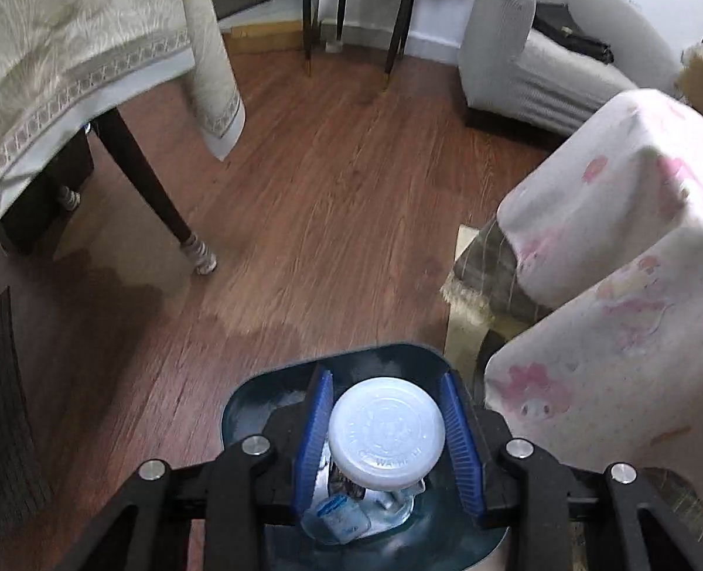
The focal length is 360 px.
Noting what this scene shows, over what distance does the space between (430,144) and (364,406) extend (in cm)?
100.6

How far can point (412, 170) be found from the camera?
2.983 feet

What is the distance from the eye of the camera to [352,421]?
0.114 m

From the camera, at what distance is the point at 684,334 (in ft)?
0.417

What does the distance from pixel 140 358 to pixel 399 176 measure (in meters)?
0.731

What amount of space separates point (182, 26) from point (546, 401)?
0.479m

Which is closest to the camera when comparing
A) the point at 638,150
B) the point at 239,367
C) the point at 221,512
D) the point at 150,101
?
the point at 221,512

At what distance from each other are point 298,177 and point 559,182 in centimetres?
69.3

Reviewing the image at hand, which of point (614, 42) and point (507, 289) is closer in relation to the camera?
point (507, 289)

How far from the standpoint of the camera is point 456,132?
1042 millimetres

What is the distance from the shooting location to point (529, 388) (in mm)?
242

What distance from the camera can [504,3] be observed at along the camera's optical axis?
65.3 cm

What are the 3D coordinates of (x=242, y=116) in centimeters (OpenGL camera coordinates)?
(-15.0, 22.4, -43.0)

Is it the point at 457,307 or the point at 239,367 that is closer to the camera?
the point at 457,307

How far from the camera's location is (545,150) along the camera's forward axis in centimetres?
104.3

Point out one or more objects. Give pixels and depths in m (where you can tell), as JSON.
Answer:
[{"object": "dark teal trash bin", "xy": [266, 403]}, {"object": "round white plastic lid", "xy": [386, 441], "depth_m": 0.109}, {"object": "beige-clothed table", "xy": [38, 46]}, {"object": "wooden floor", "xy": [331, 192], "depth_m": 0.838}]

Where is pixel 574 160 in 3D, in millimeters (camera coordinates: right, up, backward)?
(192, 112, -258)

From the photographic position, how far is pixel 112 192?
808mm
